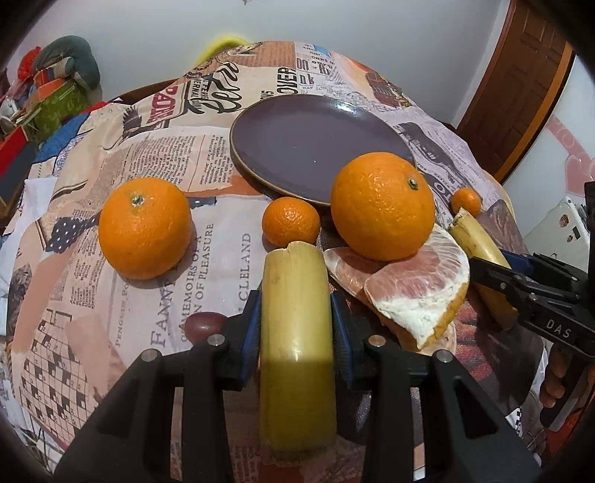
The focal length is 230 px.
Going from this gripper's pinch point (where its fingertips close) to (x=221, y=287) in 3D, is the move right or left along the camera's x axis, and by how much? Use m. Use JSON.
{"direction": "left", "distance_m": 0.044}

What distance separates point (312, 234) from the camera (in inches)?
5.37

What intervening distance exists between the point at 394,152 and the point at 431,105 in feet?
6.84

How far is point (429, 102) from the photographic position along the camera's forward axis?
5.073 ft

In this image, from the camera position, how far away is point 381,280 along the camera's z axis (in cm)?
11.0

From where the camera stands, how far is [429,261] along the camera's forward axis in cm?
11.9

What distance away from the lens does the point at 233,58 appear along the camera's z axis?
1.282ft

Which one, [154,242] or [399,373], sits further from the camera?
[154,242]

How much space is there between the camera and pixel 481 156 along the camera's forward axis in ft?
4.87

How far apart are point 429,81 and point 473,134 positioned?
2.183 ft

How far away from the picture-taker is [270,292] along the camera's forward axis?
0.10 meters

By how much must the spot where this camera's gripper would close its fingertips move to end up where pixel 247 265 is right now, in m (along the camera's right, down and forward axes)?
(-0.031, -0.019, 0.005)

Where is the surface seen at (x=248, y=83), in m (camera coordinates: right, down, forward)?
(-0.097, -0.307, 0.366)

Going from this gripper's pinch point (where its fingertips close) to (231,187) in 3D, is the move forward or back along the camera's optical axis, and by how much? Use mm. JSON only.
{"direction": "forward", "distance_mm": 40}

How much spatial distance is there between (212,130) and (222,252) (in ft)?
0.47

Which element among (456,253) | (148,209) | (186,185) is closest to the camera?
(148,209)

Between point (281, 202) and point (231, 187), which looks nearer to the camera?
point (281, 202)

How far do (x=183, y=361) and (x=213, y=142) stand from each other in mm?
192

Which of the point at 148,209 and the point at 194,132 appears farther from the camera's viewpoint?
the point at 194,132

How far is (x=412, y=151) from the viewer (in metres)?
0.25

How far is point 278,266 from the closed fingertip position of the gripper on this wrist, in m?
0.03

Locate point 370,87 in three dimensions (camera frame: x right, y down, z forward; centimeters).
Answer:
(16.8, -35.1, 42.3)

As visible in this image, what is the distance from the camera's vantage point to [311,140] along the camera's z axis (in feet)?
0.73

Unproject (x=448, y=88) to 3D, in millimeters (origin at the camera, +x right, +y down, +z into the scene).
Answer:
(1361, -1368, 1394)

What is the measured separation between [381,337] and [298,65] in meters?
0.57

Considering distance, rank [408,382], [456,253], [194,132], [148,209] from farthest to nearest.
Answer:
[194,132], [456,253], [148,209], [408,382]

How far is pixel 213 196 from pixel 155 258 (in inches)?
2.85
